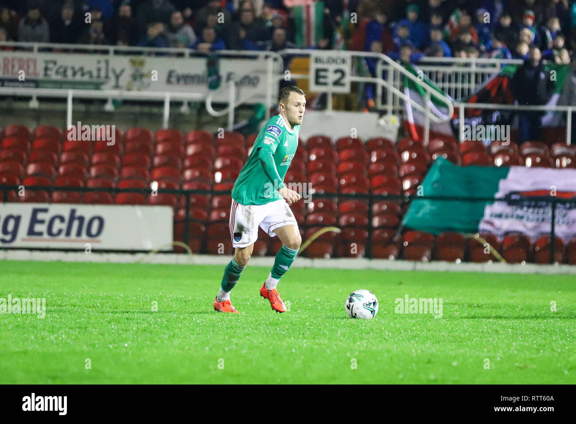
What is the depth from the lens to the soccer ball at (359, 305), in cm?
837.5
